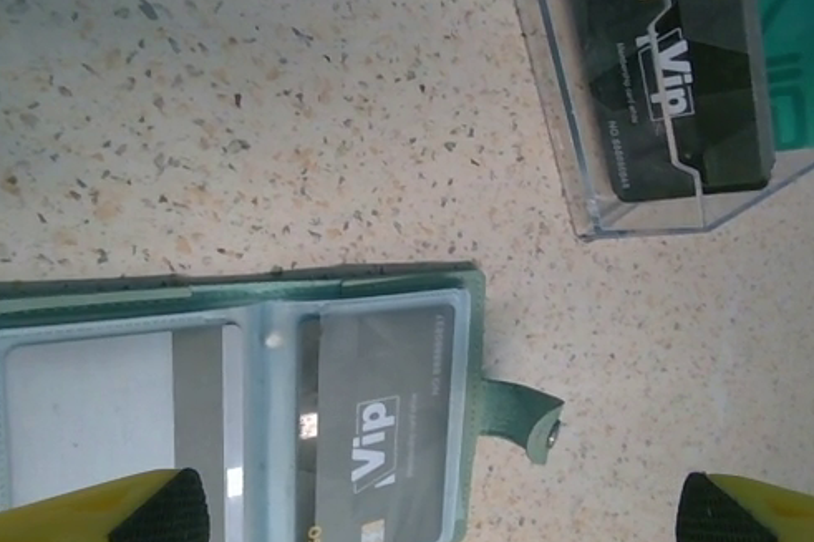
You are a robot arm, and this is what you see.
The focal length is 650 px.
**In a mirrored, selfie-style preview of this shot, which way from the dark Vip card located at column 375, row 443 is the pale card located at column 110, row 418: left or right?**
Right.

**To place a cup beside the dark Vip card located at column 375, row 443 on the side away from the pale card located at column 110, row 418, should it go right or left of the dark Vip card located at column 375, row 443 in the image?**
Right.

